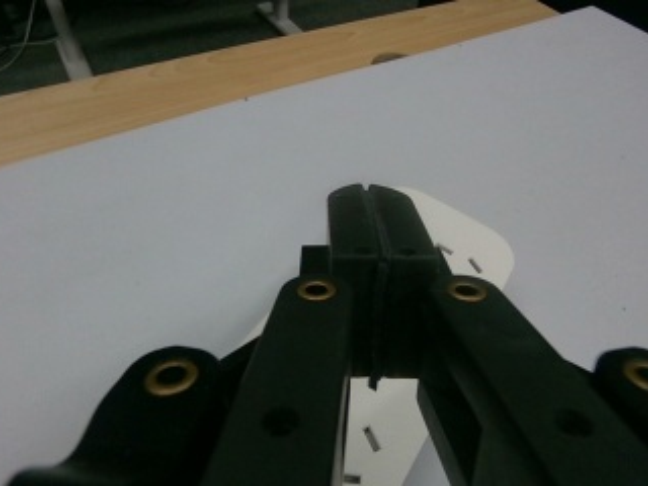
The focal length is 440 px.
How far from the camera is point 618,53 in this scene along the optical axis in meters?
0.382

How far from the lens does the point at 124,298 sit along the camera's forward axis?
0.194m

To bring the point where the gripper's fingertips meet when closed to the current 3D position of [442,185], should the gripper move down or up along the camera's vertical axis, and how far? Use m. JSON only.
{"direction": "up", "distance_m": 0.029}

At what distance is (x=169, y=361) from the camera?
0.064 m

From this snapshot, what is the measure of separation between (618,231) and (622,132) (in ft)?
0.346

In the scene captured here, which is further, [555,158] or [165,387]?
[555,158]

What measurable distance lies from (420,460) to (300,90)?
0.782ft

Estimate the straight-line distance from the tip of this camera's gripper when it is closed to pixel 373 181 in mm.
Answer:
151

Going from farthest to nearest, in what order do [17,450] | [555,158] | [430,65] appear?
[430,65], [555,158], [17,450]

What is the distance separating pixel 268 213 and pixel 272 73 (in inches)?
6.47

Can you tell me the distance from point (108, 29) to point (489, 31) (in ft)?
5.202

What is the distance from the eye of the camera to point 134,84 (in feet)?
1.059

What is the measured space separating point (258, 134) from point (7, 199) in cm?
13.5

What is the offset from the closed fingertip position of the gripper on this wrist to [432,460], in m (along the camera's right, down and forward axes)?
(0.033, 0.086, 0.055)

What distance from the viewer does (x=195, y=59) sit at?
1.144 ft

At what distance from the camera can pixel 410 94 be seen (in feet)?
1.028

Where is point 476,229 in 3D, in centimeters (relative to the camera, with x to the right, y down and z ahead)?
(6.8, -0.6, 19.4)

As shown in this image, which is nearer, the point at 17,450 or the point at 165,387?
the point at 165,387

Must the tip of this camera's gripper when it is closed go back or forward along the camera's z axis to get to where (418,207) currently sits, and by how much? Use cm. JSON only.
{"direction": "forward", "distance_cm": 9.3}

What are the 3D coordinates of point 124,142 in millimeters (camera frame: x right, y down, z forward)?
(-115, -58, 255)

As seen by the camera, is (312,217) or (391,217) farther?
(312,217)

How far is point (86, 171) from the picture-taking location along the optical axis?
0.786 ft

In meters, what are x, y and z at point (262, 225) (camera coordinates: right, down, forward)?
(-0.031, -0.009, 0.226)

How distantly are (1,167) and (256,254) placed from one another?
16.9 cm

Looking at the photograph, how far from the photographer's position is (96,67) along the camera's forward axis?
1418 mm

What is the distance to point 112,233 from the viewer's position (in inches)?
8.48

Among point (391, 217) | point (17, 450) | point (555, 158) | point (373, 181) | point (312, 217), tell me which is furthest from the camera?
point (555, 158)
